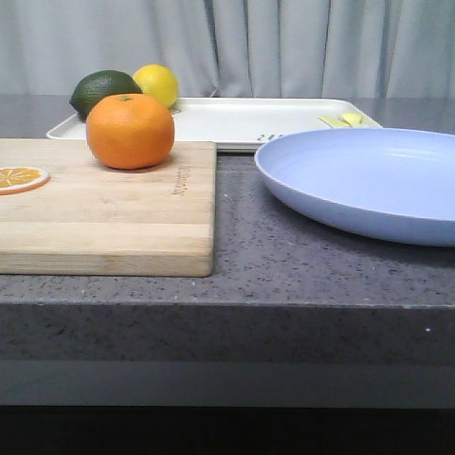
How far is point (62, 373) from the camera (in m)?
0.29
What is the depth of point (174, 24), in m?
0.83
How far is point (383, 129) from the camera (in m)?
0.46
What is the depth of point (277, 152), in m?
0.42
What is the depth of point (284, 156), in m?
0.42
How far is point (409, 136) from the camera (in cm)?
45.1
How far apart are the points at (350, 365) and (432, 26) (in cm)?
72.7
